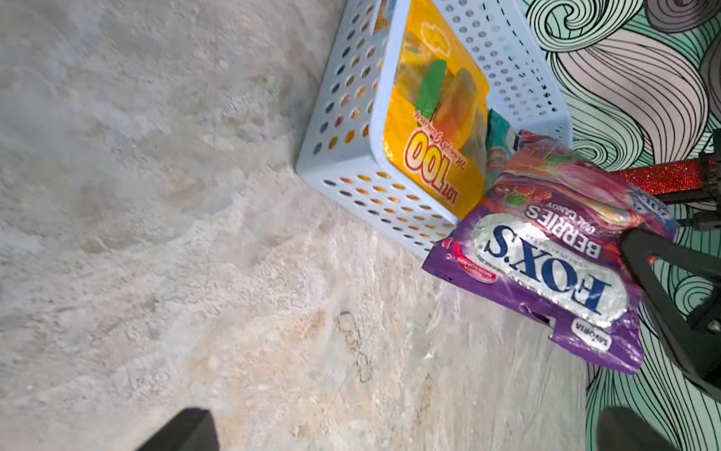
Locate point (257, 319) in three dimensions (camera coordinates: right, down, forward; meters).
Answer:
(-0.059, 0.051, 0.250)

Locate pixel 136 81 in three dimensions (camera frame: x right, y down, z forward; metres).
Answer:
(-0.109, -0.067, 0.208)

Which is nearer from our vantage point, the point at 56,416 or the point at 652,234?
the point at 56,416

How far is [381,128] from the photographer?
0.714 ft

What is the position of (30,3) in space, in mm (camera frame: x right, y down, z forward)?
(-138, -88, 180)

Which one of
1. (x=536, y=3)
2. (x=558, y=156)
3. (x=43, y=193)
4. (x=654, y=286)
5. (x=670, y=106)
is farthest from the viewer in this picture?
(x=670, y=106)

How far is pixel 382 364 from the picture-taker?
0.329 metres

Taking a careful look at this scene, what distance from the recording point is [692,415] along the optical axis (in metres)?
0.673

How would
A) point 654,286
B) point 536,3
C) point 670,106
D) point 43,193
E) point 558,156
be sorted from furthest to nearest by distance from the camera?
point 670,106 > point 536,3 > point 558,156 > point 654,286 > point 43,193

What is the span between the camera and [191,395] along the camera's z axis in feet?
0.723

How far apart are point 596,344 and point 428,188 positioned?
5.71 inches

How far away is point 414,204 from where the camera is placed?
10.36 inches

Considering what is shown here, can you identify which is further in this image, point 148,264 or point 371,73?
point 371,73

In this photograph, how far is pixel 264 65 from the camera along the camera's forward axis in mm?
262

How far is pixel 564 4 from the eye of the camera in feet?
1.677

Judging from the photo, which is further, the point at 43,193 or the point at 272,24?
the point at 272,24

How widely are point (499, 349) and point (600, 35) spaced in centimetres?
44.5

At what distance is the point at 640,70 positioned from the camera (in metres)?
0.566

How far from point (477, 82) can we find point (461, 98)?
4.6 centimetres

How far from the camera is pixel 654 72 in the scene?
561 millimetres

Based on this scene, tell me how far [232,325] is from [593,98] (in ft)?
2.201

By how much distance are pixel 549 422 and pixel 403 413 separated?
1.210 feet

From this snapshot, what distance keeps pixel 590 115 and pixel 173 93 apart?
695 millimetres
